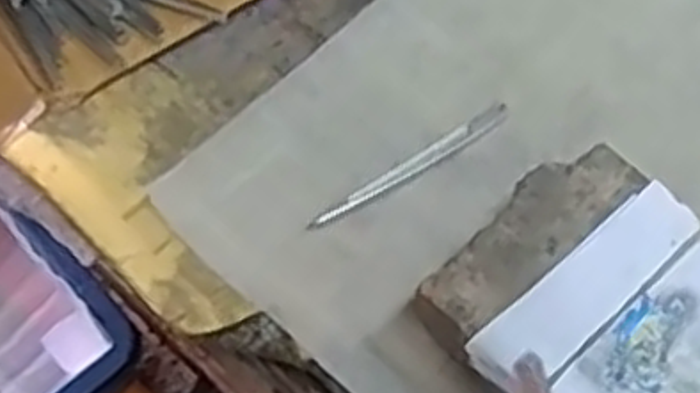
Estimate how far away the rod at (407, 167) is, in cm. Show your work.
Endpoints: (313, 230), (506, 110)
Real span: about 9.1 cm
Apparent span = sqrt((506 - 313)^2 + (230 - 110)^2) = 227 px
Focal length: about 1150 px
Depth = focal length * real span / apparent span = 1150 * 9.1 / 227 = 46.1 cm
